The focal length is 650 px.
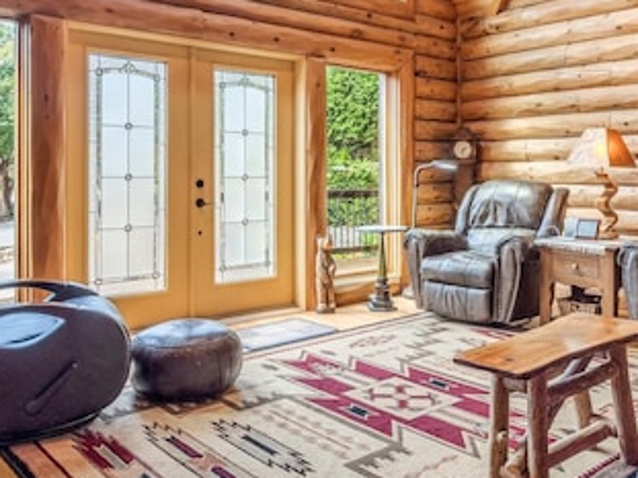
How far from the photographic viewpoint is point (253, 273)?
17.5 ft

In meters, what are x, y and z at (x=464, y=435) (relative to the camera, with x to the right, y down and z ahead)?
(0.63, 0.83, 2.84)

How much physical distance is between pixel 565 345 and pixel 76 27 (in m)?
3.55

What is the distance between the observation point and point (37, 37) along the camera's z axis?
3947 mm

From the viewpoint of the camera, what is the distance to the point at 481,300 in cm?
459

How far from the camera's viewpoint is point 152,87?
4654 mm

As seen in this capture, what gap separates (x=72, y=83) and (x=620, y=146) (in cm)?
363

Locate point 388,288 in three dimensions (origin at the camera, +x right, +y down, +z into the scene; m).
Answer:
(0.61, 0.40, 5.59)

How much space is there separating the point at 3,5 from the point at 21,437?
2458 mm

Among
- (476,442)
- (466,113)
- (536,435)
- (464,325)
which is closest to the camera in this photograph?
(536,435)

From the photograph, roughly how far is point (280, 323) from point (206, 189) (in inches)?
45.1

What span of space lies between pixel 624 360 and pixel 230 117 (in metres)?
3.52

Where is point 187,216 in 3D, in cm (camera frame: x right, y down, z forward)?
(-95, -19, 487)

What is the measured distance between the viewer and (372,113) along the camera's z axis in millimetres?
8208

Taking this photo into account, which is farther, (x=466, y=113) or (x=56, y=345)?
(x=466, y=113)

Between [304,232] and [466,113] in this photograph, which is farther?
[466,113]

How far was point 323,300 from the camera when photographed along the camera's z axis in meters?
5.36

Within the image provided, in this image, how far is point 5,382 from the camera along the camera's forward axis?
9.14 feet

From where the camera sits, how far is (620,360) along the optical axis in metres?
2.45

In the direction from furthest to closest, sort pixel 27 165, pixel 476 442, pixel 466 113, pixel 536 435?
pixel 466 113
pixel 27 165
pixel 476 442
pixel 536 435

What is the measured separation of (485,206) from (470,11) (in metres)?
2.16

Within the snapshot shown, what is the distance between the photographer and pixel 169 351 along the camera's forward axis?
10.6 ft

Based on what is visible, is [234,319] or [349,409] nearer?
[349,409]
